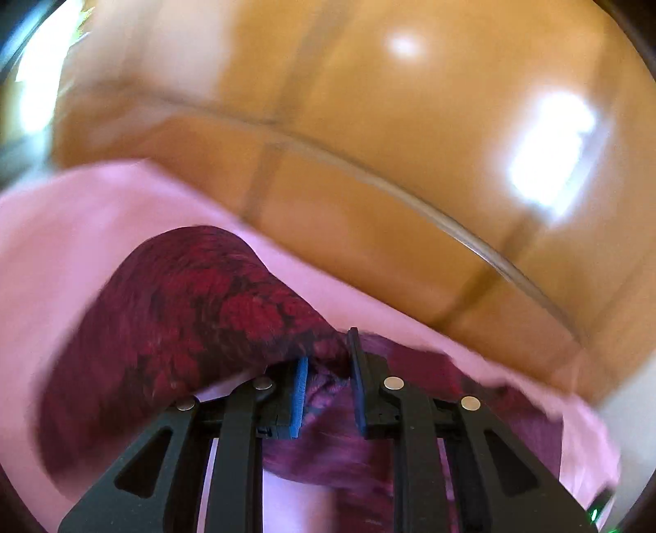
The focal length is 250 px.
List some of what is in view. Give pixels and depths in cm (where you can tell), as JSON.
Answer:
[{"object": "glossy wooden headboard", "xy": [369, 122], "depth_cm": 28.2}, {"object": "red-and-black floral garment", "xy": [197, 328]}, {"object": "pink bedspread", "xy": [61, 229]}]

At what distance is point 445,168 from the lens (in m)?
0.288

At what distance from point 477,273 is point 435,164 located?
0.190 m

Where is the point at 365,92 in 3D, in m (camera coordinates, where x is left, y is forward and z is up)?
(-0.050, 0.261, 0.227)

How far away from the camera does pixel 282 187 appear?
356 mm

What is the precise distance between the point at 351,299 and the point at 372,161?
0.639ft

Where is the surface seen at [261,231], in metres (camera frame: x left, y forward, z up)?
(0.108, 0.404, 0.065)

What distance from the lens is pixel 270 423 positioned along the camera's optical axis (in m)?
0.063

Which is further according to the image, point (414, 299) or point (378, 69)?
point (414, 299)

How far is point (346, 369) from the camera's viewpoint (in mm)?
106

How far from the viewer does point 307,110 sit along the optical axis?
29.1 cm

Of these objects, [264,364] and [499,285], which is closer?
[264,364]

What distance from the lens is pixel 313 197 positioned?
0.355 m

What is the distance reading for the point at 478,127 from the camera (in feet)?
0.796

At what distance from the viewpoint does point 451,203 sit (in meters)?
0.312

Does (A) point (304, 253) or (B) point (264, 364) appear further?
(A) point (304, 253)

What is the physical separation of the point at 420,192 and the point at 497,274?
195mm

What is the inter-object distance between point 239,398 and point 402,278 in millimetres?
365
